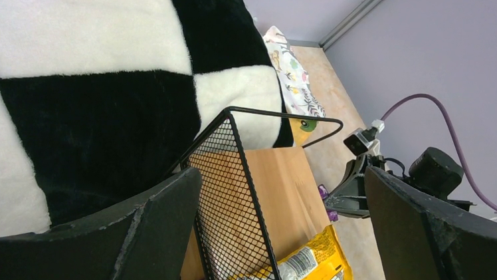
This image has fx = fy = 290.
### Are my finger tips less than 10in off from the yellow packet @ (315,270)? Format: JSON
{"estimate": true}

